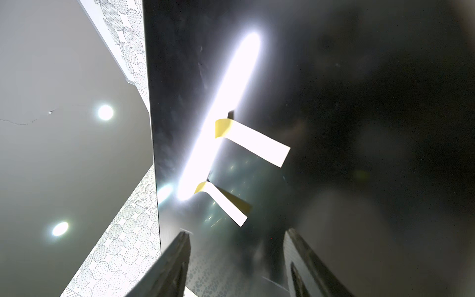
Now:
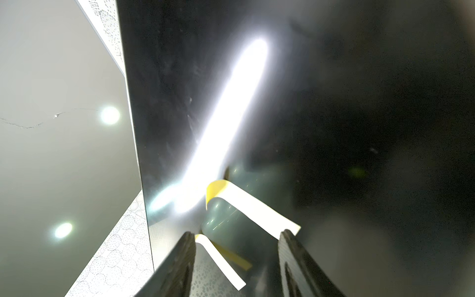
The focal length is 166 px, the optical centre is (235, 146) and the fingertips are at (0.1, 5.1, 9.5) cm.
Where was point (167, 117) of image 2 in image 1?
[180, 69]
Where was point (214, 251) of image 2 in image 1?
[220, 195]
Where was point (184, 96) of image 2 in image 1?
[195, 45]
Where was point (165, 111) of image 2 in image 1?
[178, 63]
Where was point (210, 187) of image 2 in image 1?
[217, 124]
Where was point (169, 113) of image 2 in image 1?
[182, 65]
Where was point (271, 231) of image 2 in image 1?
[270, 160]
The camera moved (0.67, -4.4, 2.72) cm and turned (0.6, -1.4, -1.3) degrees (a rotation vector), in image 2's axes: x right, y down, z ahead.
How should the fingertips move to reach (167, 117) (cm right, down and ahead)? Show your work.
In image 1: (180, 69)
Lens distortion: small, but non-square pixels can throw off triangulation
Depth: about 12.5 cm
Right of the camera: about -5.1 cm
Down from the camera: about -2.0 cm
Offset = (right, down, depth) - fingertips = (-5.1, -2.0, 12.5) - (0.1, 5.1, 9.5) = (-5.2, -7.1, 3.0) cm
Between the fingers? no
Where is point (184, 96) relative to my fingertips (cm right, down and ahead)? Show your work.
In image 1: (195, 45)
Lens distortion: small, but non-square pixels can throw off triangulation
Depth: about 10.8 cm
Right of the camera: about -3.3 cm
Down from the camera: about -3.0 cm
Offset = (right, down, depth) - fingertips = (-3.3, -3.0, 10.8) - (0.1, 5.1, 9.5) = (-3.4, -8.1, 1.3) cm
Between the fingers? no
